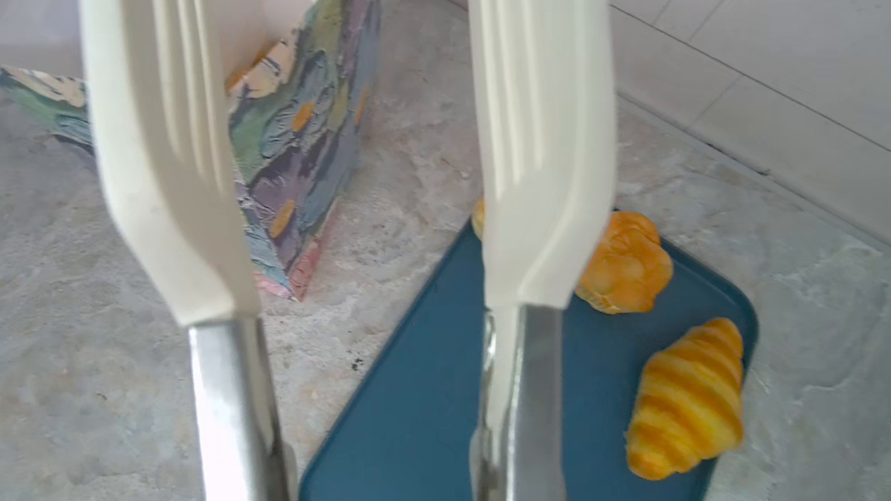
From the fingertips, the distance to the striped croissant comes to 38.4 centimeters.
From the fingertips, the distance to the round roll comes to 37.5 centimeters.
